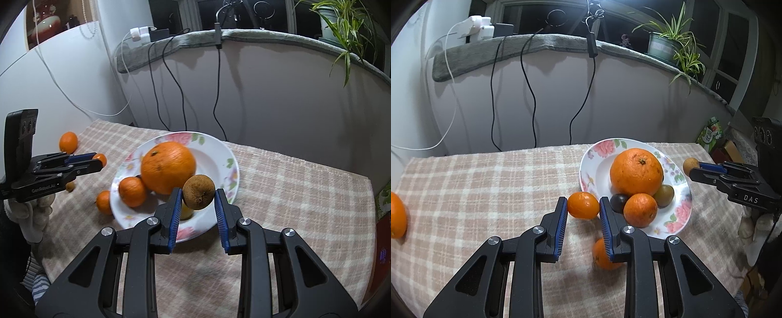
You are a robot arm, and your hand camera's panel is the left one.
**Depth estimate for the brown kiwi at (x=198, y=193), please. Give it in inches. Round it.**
That's 4 inches.

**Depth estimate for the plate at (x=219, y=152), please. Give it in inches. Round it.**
That's 8 inches.

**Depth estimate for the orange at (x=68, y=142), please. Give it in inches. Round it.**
That's 13 inches.

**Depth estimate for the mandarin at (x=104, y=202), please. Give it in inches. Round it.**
That's 7 inches.

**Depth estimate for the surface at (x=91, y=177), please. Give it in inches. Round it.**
That's 10 inches.

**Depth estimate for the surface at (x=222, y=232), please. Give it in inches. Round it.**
That's 3 inches.

